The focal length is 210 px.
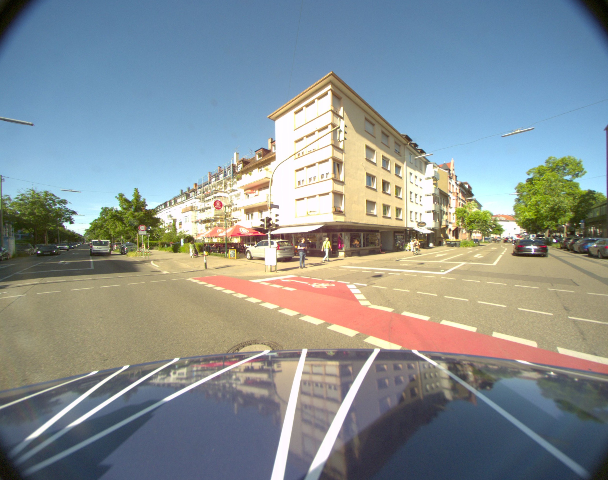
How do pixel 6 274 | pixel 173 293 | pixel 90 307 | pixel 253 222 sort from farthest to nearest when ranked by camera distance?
pixel 253 222 → pixel 6 274 → pixel 173 293 → pixel 90 307

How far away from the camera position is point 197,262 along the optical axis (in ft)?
54.4

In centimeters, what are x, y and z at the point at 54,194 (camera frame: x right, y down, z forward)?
(-4356, -838, 3708)

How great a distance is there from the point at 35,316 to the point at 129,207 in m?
23.3

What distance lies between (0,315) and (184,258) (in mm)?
15794

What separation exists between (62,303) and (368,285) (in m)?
9.30

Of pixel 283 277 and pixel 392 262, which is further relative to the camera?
pixel 392 262

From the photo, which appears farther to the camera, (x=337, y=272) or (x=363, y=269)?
(x=363, y=269)

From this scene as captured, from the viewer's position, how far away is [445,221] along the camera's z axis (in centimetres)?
4182

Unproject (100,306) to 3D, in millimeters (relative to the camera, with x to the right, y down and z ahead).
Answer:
(-5381, 1682, 5627)

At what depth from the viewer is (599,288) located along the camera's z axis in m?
7.04

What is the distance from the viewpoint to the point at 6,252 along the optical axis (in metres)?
20.8

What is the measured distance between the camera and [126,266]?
50.3 ft

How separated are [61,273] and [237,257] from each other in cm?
1054

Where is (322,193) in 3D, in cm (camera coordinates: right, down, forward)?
(156, -445, 1925)

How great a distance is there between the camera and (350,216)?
62.7 feet

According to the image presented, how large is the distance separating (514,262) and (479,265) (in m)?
3.56

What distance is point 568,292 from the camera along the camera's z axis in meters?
6.58

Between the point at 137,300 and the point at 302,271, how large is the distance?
7360 millimetres

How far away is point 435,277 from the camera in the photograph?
365 inches

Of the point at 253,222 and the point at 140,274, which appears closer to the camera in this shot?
the point at 140,274

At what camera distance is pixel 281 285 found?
327 inches

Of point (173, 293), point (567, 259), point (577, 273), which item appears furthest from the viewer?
point (567, 259)
